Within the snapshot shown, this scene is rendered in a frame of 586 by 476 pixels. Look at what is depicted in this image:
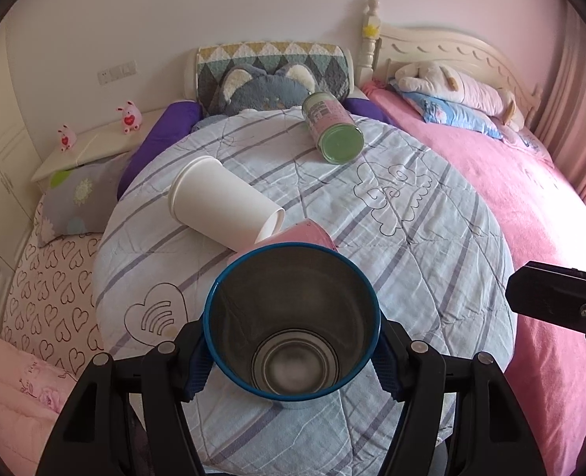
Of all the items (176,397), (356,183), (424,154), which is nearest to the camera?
(176,397)

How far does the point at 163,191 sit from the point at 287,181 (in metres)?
0.164

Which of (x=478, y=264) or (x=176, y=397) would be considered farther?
(x=478, y=264)

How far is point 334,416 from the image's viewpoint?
142mm

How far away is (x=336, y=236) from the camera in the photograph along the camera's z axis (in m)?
0.250

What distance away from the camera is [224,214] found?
186 mm

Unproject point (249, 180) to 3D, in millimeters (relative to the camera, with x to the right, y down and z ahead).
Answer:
(-55, -72, 299)

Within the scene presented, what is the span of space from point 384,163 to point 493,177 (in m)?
0.674

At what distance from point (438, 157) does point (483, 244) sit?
0.672ft

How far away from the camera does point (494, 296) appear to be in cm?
20.2

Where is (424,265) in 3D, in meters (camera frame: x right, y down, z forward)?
(0.140, 0.029, 0.229)

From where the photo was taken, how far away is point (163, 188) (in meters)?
0.286

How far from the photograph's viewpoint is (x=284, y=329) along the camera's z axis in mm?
121

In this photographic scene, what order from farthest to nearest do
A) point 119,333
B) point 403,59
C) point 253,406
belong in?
point 403,59
point 119,333
point 253,406

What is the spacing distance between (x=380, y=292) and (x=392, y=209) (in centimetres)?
11.8

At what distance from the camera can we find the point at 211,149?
34.7 centimetres

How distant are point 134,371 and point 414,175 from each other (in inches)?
15.25

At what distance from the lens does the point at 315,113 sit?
1.071ft

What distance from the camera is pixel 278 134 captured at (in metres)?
0.377

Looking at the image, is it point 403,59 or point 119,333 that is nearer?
point 119,333

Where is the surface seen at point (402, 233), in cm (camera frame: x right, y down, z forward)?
(12.5, -0.5, 25.6)

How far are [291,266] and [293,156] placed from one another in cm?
26.9
